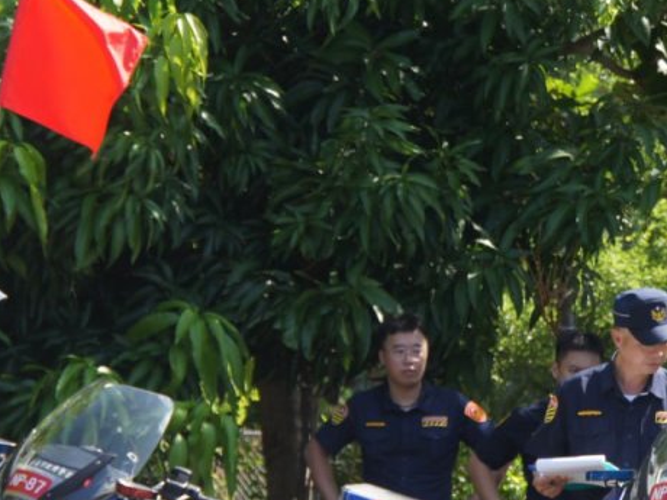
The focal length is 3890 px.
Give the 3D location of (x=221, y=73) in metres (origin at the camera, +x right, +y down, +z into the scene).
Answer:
(-0.52, -0.82, 17.97)

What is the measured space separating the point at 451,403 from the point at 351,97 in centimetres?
241

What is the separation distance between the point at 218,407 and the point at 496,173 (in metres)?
2.91

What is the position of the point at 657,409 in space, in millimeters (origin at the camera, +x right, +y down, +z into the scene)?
(1175, 578, 14090)

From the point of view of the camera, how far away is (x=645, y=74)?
21.6 m

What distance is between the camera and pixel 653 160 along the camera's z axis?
19.2m

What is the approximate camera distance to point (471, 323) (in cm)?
1902

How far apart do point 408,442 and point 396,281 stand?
2.20m

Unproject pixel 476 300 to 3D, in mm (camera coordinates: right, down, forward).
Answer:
(671, 238, 18275)

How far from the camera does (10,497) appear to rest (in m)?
13.3

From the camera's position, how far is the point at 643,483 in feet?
41.5

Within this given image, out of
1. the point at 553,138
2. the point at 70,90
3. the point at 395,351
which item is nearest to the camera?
the point at 70,90

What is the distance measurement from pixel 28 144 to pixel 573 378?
3.08 metres

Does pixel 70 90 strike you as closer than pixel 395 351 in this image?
Yes

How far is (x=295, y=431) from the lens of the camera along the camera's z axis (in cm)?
2085

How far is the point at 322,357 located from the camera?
61.3 ft

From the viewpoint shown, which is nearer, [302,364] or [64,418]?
[64,418]

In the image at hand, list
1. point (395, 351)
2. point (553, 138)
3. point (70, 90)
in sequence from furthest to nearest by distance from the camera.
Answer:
point (553, 138), point (395, 351), point (70, 90)

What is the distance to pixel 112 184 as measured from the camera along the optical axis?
16889 mm

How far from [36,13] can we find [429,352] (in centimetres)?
594

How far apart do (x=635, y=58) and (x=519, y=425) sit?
6054 millimetres

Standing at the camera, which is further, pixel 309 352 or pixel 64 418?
pixel 309 352

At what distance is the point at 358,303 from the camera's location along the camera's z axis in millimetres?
17664
